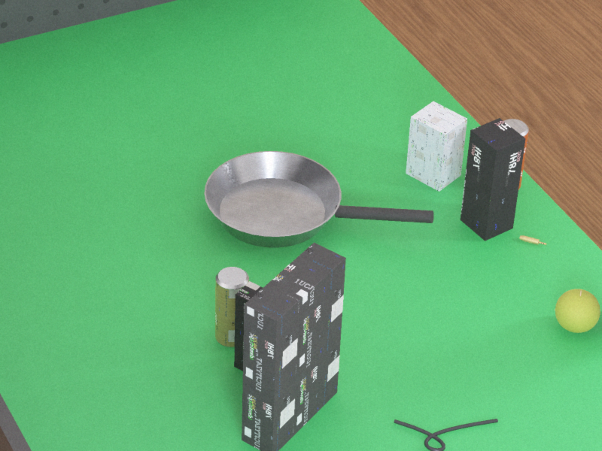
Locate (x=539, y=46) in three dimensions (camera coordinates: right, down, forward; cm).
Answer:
(64.4, -48.4, 496.7)

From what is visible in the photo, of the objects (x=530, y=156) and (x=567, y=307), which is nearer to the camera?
(x=567, y=307)

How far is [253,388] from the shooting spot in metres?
2.739

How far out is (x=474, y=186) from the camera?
3.178 m

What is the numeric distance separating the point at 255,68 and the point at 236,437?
98.9cm

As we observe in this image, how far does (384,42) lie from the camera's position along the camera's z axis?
12.062ft

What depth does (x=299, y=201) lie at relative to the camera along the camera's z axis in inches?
128.89

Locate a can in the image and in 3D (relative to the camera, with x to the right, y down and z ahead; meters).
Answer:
(226, 303), at (-0.117, 0.123, 2.919)

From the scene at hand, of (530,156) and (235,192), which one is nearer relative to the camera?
(235,192)

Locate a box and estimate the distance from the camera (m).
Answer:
(492, 179), 3.124 m

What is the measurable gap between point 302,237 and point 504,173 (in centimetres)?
36.1

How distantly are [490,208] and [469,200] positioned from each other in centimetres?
5.4

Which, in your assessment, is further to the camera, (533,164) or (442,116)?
(533,164)

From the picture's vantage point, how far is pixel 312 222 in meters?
3.228

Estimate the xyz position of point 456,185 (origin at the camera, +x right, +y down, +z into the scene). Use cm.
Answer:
(28.1, -7.3, 333.0)

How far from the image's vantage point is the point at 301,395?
279.8 centimetres

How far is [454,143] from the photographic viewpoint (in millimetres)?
3275

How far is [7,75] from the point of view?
3.545 meters

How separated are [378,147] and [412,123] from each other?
0.492 ft
